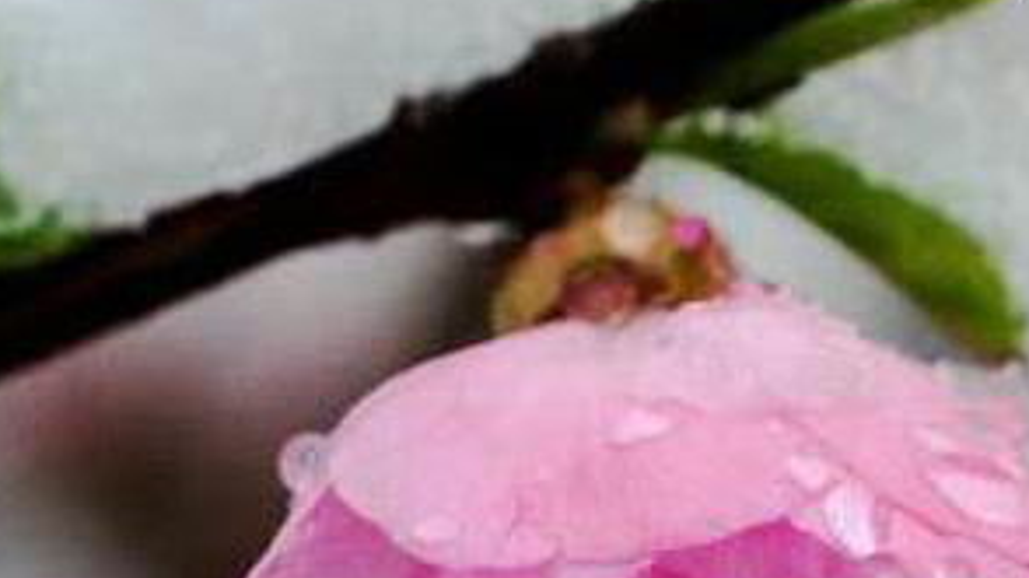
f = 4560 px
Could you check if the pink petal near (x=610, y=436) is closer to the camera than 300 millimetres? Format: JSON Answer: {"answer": true}
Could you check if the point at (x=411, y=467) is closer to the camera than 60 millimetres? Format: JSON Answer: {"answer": false}
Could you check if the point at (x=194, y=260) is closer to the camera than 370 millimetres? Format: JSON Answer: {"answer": true}
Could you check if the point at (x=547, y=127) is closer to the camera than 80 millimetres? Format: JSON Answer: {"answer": false}
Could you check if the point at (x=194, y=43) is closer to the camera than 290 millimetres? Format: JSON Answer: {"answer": true}
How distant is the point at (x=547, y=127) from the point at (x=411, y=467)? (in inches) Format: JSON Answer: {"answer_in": 0.7}
